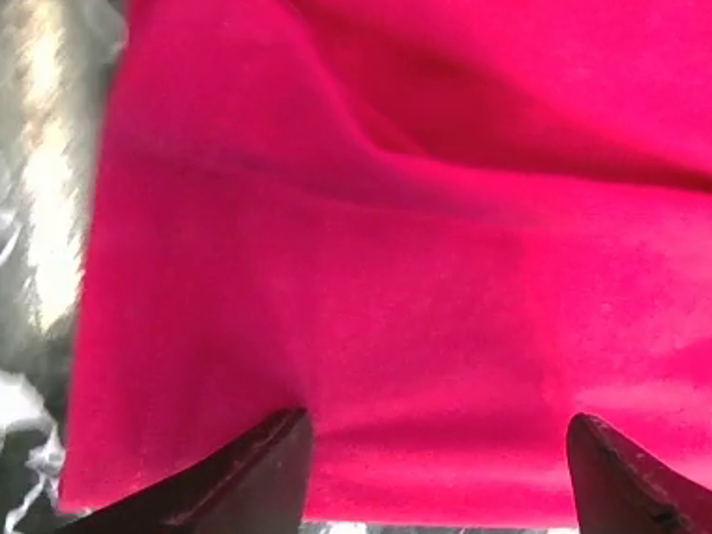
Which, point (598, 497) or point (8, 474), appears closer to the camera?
point (598, 497)

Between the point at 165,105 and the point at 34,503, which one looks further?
the point at 34,503

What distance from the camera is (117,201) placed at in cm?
13.1

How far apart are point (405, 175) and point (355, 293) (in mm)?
24

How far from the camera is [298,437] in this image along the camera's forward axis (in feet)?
0.462

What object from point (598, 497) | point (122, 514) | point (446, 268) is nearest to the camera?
point (122, 514)

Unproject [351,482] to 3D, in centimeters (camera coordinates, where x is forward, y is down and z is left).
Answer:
(15.2, 4.5, 0.1)

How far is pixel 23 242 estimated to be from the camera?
0.434 ft

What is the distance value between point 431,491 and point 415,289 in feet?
0.152

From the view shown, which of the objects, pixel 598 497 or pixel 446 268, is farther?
pixel 446 268

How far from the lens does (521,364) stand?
0.146 m

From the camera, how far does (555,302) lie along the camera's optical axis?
0.143 m

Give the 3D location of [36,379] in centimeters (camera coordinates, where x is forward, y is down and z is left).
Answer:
(14.2, 2.1, 5.9)

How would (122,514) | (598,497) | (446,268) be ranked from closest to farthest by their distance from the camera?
(122,514), (598,497), (446,268)

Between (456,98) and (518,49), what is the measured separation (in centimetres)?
1.3

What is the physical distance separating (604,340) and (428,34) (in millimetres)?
69

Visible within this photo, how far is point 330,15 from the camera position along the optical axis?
0.123 metres

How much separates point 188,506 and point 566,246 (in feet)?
0.277

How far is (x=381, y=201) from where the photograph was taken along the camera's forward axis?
134 millimetres

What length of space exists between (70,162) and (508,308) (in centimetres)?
8.2

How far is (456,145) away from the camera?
0.436 feet

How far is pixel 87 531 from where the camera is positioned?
8.6 centimetres

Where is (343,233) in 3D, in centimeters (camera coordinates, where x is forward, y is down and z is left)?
(13.6, -0.6, 0.2)
